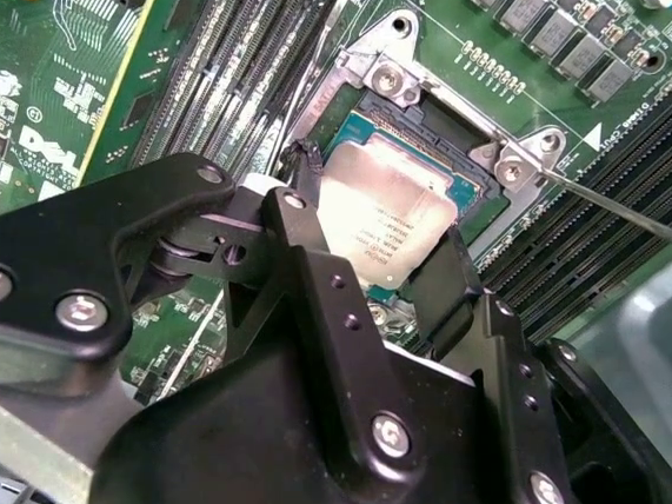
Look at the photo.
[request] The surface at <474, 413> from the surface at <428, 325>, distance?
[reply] approximately 5.1 centimeters
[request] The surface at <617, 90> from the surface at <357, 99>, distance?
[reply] approximately 7.4 centimeters
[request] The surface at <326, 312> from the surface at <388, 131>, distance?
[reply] approximately 8.0 centimeters
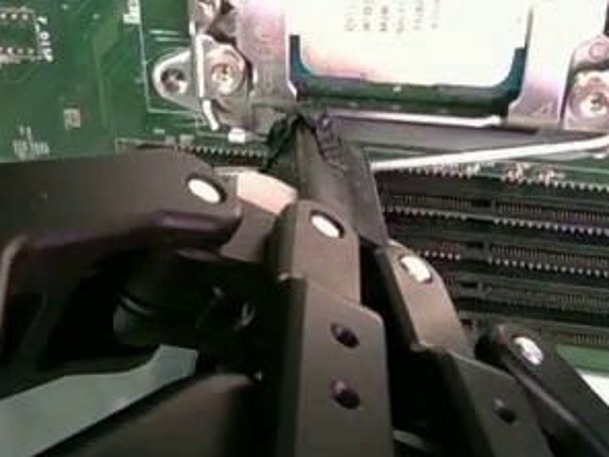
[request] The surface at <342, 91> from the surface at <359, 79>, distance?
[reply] approximately 0.4 centimeters
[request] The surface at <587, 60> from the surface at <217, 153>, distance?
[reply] approximately 7.7 centimeters
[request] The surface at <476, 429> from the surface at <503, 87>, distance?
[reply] approximately 8.0 centimeters
